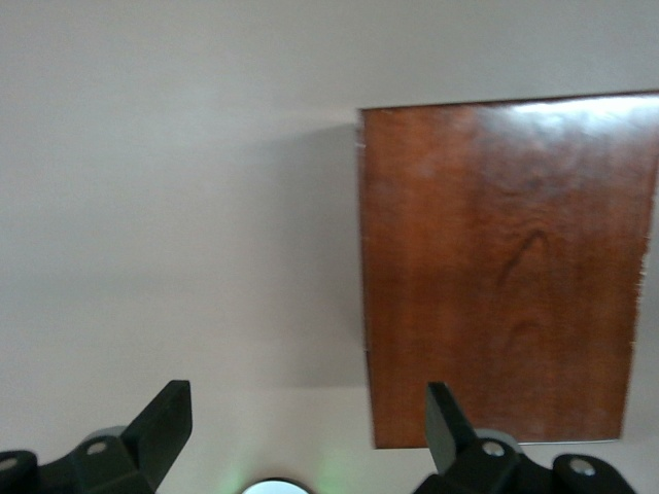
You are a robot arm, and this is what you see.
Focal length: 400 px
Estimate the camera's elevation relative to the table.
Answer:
57.1 centimetres
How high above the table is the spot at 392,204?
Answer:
21.3 centimetres
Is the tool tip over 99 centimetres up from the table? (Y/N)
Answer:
N
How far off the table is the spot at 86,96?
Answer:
0.0 centimetres
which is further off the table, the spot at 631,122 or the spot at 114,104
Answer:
The spot at 631,122
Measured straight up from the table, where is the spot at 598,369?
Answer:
21.7 centimetres
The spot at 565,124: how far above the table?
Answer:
21.0 centimetres
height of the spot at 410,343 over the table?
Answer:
21.4 centimetres
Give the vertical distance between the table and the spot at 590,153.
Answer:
21.0 centimetres
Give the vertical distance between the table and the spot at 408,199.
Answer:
21.3 centimetres
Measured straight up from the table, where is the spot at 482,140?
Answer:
21.2 centimetres
